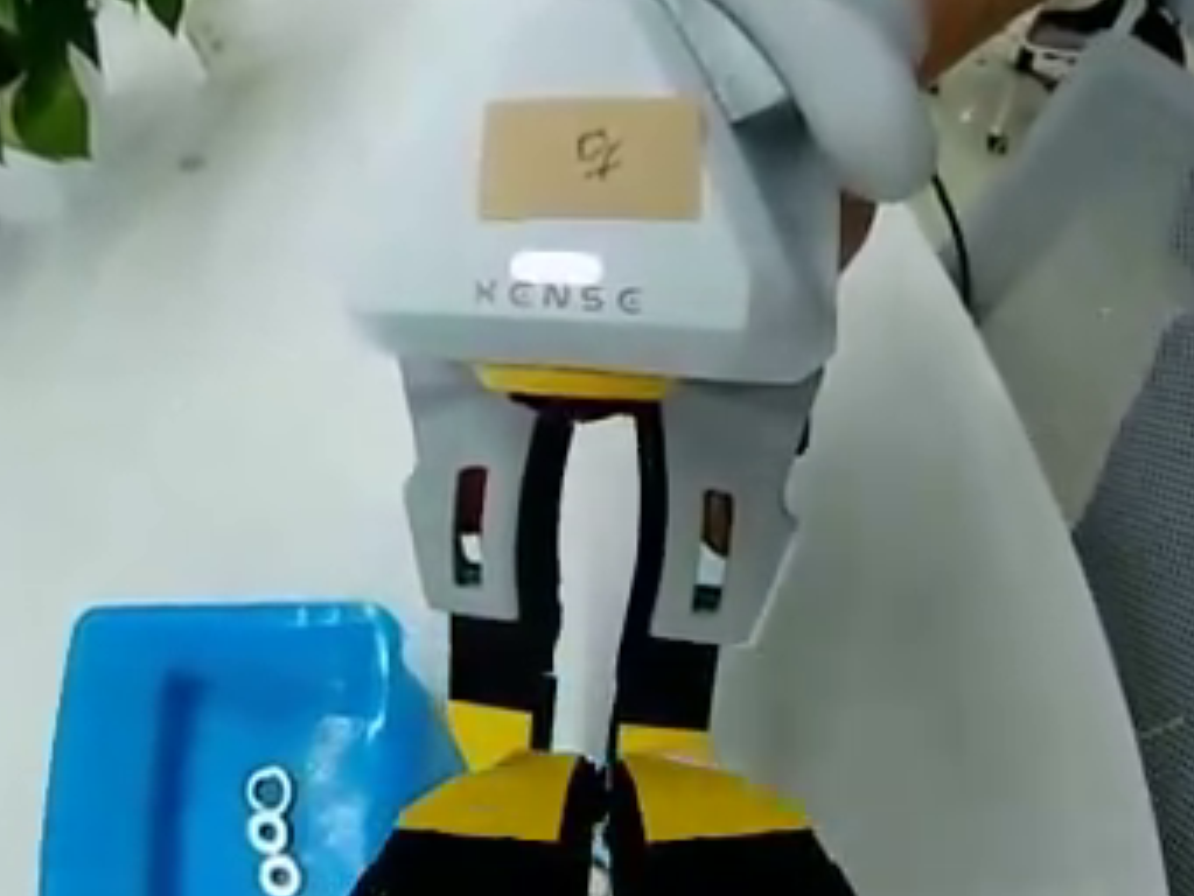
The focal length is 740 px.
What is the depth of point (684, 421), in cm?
14.7
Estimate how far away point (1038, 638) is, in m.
0.234
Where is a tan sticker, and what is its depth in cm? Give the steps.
Position in the image: (561, 159)
Opposite edges: (481, 159), (702, 159)
Size in pixels = 702 - 481 = 221 px
True size ≈ 2.5 cm
Distance from the camera = focal length × true size / size in pixels = 740 × 2.5 / 221 = 8.4 cm
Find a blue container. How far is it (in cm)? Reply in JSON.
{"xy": [180, 698], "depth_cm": 23.3}
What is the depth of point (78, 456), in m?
0.312
